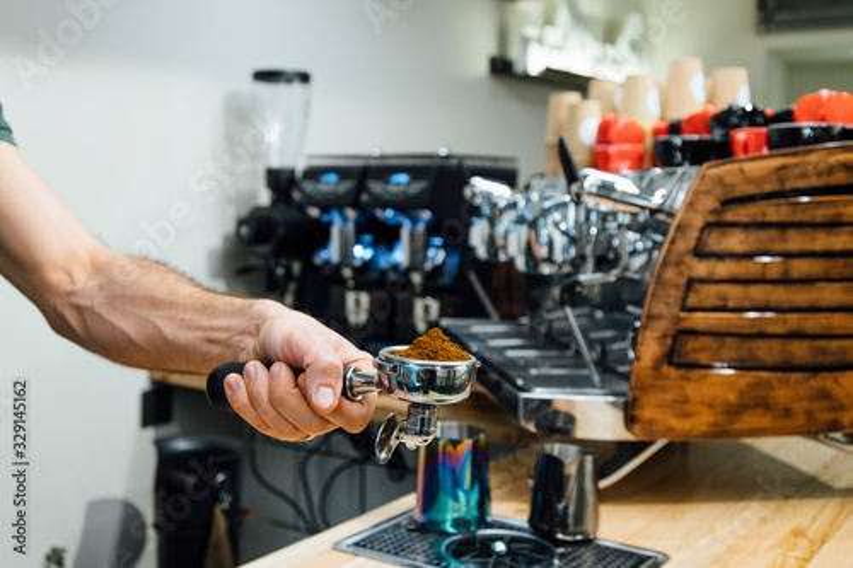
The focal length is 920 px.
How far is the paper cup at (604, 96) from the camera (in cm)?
195.7
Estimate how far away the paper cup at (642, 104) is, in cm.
177.9
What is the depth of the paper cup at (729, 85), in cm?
177.6
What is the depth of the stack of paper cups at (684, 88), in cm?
178.1
